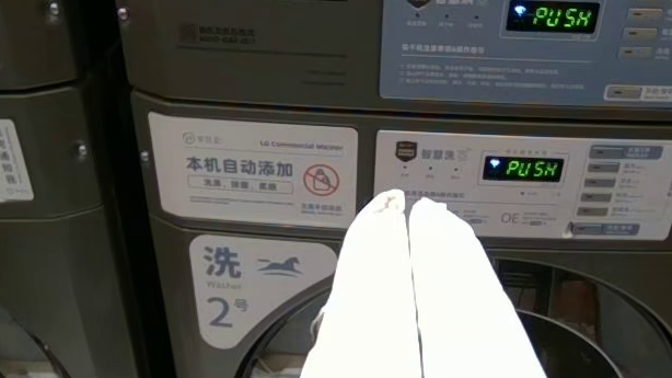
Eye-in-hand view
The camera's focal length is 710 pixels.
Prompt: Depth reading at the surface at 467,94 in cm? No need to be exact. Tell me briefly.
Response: The surface at 467,94 lies at roughly 61 centimeters from the camera.

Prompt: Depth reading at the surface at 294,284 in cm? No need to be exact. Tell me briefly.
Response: The surface at 294,284 lies at roughly 73 centimeters from the camera.

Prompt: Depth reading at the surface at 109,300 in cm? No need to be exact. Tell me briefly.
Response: The surface at 109,300 lies at roughly 80 centimeters from the camera.

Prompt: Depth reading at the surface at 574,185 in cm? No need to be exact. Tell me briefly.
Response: The surface at 574,185 lies at roughly 65 centimeters from the camera.

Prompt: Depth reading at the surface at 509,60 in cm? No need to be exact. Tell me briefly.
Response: The surface at 509,60 lies at roughly 59 centimeters from the camera.

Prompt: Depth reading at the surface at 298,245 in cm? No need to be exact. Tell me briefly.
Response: The surface at 298,245 lies at roughly 70 centimeters from the camera.

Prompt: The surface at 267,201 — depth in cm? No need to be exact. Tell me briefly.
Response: From the viewpoint of this photo, the surface at 267,201 is 68 centimeters away.

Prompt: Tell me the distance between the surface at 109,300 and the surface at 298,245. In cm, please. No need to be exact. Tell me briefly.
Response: Taking depth into account, the surface at 109,300 and the surface at 298,245 are 25 centimeters apart.

